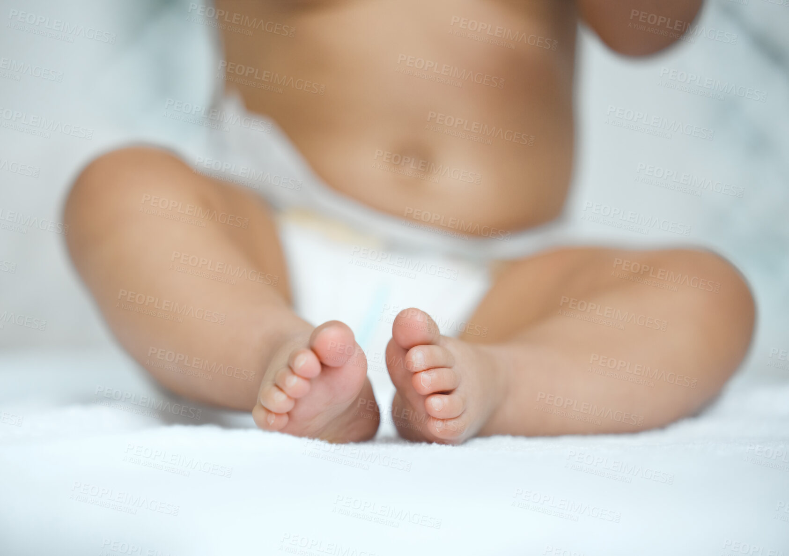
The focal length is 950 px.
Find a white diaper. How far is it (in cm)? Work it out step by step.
Pixel: (375, 288)
Edges: (284, 250), (486, 332)
Span in the image = sqrt((486 - 284)^2 + (332 - 250)^2) = 218 px
Physical span: about 10.5 cm
Depth = focal length * physical span / span in the image = 950 * 10.5 / 218 = 45.8 cm
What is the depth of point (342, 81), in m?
0.478
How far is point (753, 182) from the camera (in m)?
0.592
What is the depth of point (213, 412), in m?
0.391
